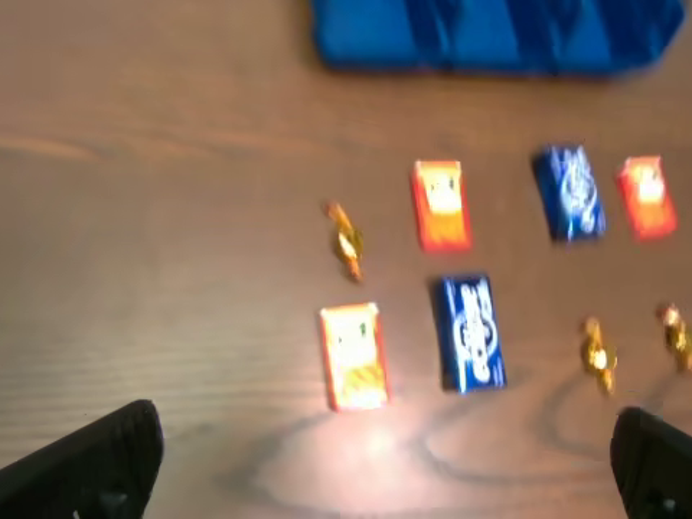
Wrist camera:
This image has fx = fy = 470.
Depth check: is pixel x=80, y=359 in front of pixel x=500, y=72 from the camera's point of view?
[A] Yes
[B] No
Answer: [A]
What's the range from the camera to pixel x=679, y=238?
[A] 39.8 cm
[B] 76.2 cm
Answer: [A]
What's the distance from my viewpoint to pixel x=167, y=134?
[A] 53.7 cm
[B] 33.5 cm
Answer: [B]
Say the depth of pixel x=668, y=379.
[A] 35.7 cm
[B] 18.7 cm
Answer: [A]
